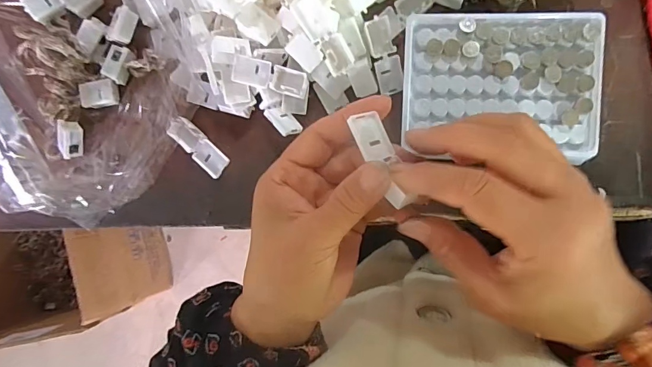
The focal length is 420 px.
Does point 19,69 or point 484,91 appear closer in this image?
point 484,91

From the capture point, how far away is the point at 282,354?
0.842 feet

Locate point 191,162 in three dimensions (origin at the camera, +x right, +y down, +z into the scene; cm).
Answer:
(-10.5, -1.6, 34.5)

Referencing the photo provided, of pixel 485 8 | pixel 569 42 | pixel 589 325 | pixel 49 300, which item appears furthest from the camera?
pixel 49 300

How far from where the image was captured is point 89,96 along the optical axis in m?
0.359

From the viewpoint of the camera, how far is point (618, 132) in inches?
11.78

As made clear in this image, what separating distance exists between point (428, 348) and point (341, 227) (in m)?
0.102

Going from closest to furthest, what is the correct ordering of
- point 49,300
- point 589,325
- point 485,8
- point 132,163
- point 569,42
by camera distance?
point 589,325 → point 569,42 → point 485,8 → point 132,163 → point 49,300

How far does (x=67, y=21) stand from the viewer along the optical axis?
1.153 ft

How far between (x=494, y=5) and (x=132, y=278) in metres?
0.921

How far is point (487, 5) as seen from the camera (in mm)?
313

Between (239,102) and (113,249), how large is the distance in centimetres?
72.7

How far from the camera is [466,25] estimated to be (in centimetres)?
28.5

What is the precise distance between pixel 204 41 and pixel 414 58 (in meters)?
0.153

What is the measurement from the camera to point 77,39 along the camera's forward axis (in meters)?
0.354

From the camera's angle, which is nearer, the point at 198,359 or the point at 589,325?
the point at 589,325

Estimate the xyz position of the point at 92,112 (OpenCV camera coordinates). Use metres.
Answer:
(-0.194, -0.058, 0.373)

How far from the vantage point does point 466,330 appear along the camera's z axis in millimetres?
270

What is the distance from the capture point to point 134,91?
0.365 m

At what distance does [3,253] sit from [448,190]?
1.308m

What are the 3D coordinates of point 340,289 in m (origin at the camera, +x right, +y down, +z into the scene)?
(0.009, 0.066, 0.259)

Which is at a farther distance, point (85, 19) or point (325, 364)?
point (85, 19)

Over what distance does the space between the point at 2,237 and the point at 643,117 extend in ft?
4.471
